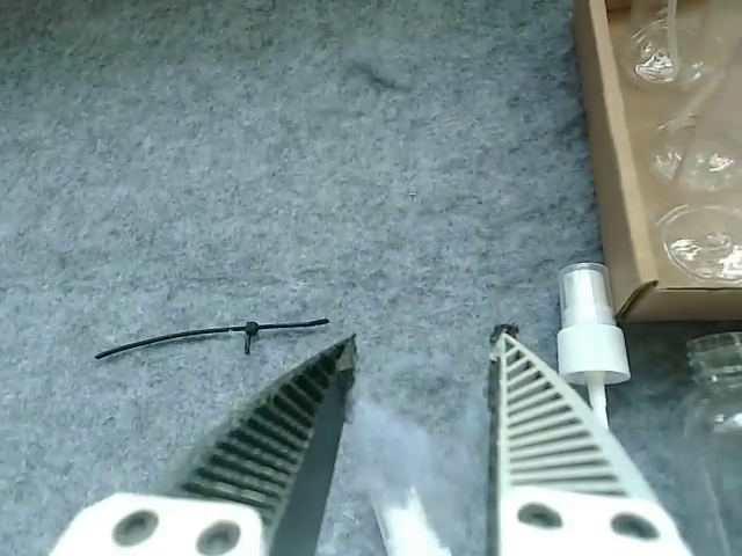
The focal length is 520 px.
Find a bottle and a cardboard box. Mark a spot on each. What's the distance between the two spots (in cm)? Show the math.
Bottle: pixel (714, 356), depth ≈ 17.1 cm
Cardboard box: pixel (653, 290), depth ≈ 16.2 cm
Difference across the image ≈ 3.3 cm
Depth difference = 17.1 - 16.2 = 0.9 cm
Distance = √(difference across the image² + depth difference²) = √(3.3² + 0.9²) = 3.4 cm
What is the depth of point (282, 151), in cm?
26.0
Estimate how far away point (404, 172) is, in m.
0.241
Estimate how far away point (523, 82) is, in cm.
24.3
